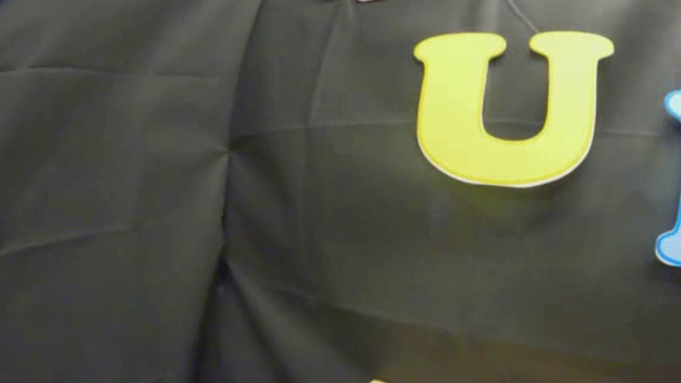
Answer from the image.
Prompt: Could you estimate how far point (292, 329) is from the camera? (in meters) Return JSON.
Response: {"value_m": 0.828}

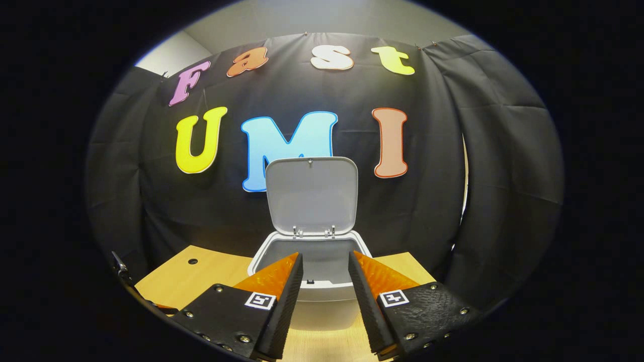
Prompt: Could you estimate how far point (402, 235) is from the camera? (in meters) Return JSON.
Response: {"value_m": 0.603}

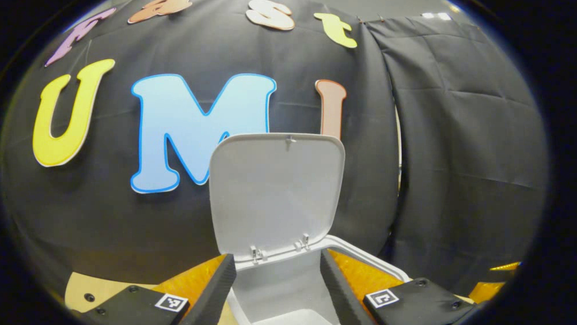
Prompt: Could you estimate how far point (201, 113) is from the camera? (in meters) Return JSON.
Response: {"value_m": 0.353}

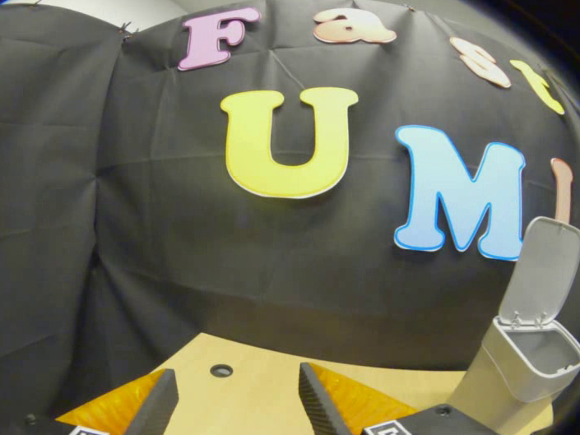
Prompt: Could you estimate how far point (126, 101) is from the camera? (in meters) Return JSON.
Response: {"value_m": 0.747}

